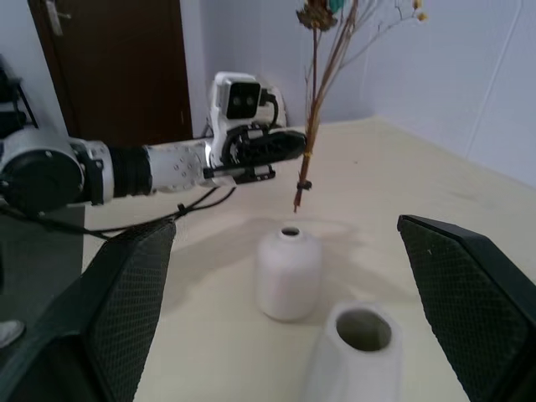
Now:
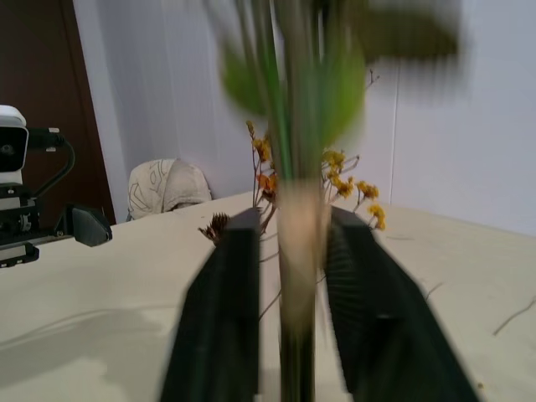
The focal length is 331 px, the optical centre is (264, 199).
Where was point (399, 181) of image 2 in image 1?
[481, 137]
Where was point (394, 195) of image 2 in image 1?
[470, 150]
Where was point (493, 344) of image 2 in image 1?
hidden
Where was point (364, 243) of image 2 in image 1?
on the gripper
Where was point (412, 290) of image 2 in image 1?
on the gripper
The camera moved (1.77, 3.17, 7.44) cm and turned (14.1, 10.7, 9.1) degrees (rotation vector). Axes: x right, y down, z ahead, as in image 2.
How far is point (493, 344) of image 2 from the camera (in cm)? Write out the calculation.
Same point in image 1: hidden, so can't triangulate
Depth ≈ 32.8 cm
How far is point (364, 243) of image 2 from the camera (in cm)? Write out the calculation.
Same point in image 1: it moves with the camera, so can't triangulate
Depth ≈ 7.6 cm
